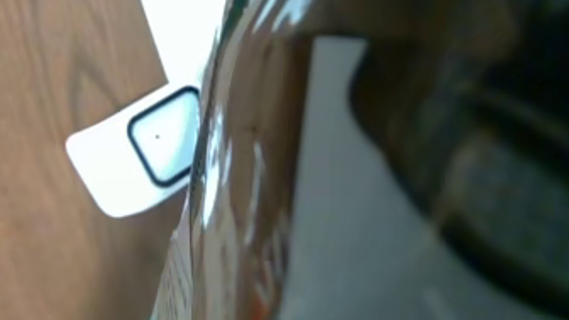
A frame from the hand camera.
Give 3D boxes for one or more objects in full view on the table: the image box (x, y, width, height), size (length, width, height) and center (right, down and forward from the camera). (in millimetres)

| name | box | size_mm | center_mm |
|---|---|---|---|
| white plastic device | [66, 85, 134, 132] | [102, 87, 83] | [-135, -8, 506] |

